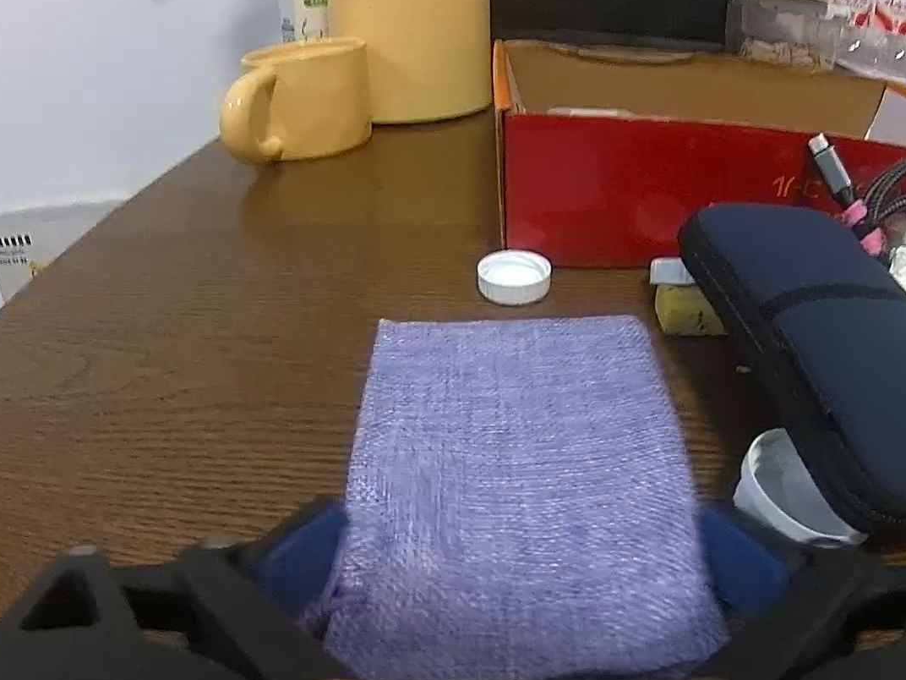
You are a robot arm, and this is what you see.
To reach the navy zip case at [850, 367], which is stationary, would the open red cardboard box at [656, 190] move closer to the camera or farther from the camera?
Options: closer | farther
closer
To be at the white bottle cap at [513, 275], must the folded purple cloth at [520, 485] go farther from the camera or closer to it?
Options: farther | closer
farther
in this photo, which way does the navy zip case at [850, 367] have to slide to end up at the folded purple cloth at [520, 485]: right or left?
Options: right | left
left
To bring the open red cardboard box at [656, 190] to the white bottle cap at [513, 275], is the motion to the right or to the left in the image?
Options: left | right
left
Toward the white lid in the image: is the open red cardboard box at [656, 190] moved up or down?
Options: down | up
down
In the picture, would the white lid be moved right or left to get to the white bottle cap at [513, 275]?
Options: right | left
left
